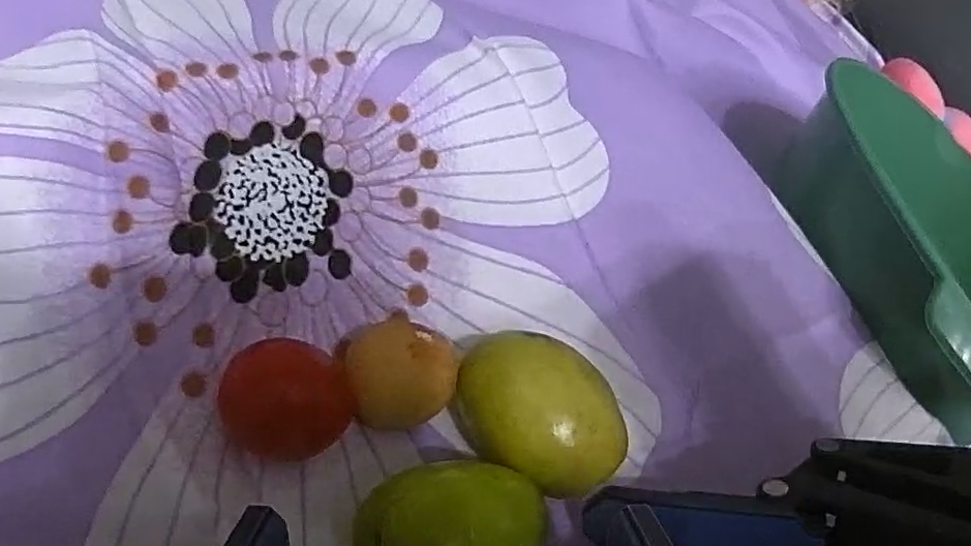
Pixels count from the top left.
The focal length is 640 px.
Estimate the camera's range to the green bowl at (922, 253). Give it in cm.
17.4 cm

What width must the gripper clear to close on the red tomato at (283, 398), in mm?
30 mm

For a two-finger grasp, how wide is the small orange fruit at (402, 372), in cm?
2.6 cm

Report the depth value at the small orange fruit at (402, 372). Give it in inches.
5.6 in

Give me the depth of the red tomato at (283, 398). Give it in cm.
12.9 cm

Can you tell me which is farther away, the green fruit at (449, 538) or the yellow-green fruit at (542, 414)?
the yellow-green fruit

